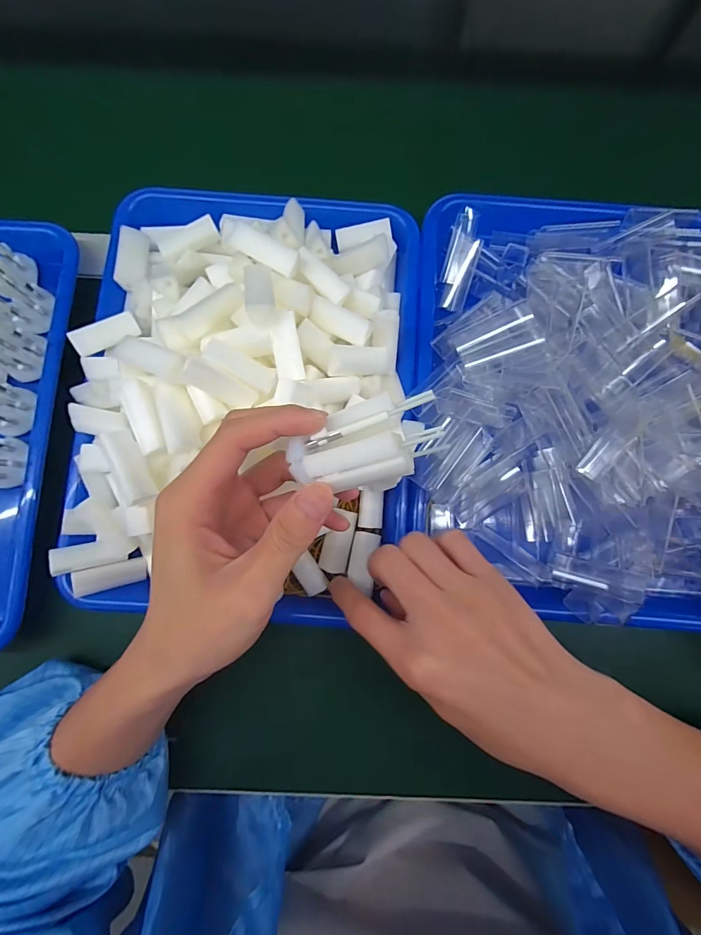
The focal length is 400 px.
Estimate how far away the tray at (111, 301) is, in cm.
27.5
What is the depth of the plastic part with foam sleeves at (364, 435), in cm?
18.2
